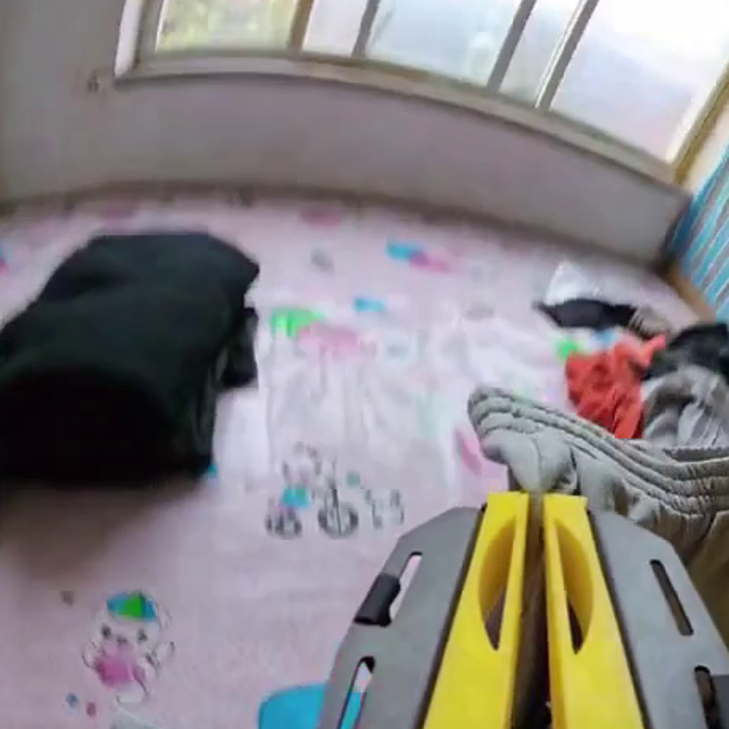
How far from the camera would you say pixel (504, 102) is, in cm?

Its depth is about 183.2 centimeters.

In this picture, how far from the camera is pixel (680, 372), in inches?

Pixel (680, 372) sits about 31.1 inches away.

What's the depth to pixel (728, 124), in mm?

Somewhere near 1603 millimeters.

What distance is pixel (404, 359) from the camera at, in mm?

999 millimeters, roughly.

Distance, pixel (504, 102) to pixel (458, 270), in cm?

Somewhere around 98.8 centimeters.

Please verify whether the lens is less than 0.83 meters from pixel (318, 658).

Yes

